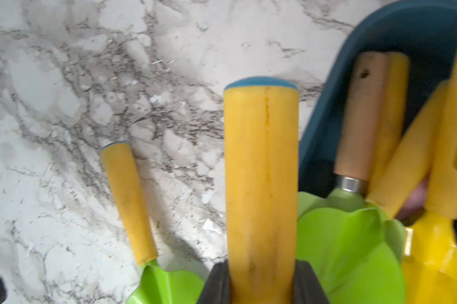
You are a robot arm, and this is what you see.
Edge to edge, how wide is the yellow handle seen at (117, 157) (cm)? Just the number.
2

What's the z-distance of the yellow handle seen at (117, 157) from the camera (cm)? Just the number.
23

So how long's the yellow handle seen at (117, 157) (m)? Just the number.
0.10

